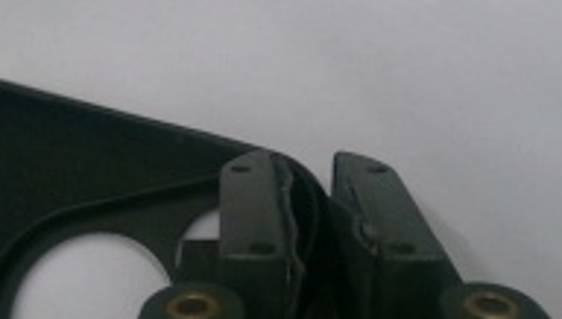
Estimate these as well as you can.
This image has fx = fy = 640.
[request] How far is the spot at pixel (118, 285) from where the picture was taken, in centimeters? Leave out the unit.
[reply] 10.7
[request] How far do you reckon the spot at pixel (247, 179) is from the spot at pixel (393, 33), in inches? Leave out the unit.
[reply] 2.4
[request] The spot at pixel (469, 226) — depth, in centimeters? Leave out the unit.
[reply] 11.7
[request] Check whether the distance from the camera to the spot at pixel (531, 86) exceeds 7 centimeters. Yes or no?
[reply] Yes.
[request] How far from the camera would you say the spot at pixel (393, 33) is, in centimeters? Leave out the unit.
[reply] 13.5
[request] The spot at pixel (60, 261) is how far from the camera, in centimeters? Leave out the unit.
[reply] 11.4
